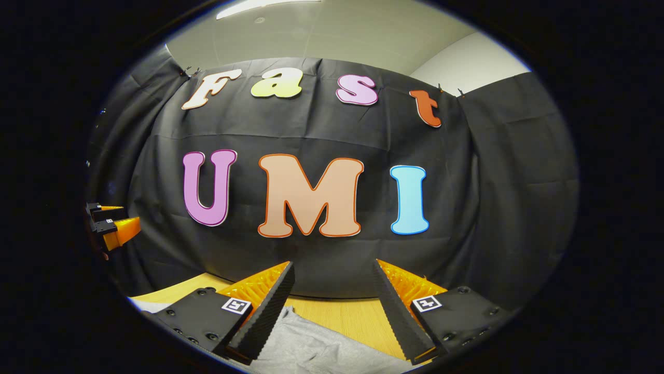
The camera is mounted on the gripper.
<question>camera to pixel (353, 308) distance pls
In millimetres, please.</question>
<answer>506 millimetres</answer>
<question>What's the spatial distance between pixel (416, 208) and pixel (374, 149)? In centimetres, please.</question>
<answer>33 centimetres</answer>
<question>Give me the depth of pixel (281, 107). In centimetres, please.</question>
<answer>59 centimetres</answer>
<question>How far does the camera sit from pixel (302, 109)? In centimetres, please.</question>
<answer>60 centimetres</answer>
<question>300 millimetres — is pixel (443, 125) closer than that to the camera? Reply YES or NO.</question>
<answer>NO</answer>
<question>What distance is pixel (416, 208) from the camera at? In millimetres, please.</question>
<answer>641 millimetres</answer>
